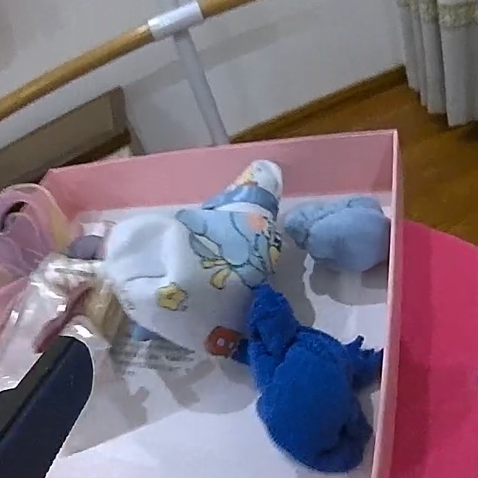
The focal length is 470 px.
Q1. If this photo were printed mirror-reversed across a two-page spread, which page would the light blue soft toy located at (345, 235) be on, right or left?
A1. Left

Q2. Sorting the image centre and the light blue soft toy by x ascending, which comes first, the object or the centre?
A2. The centre

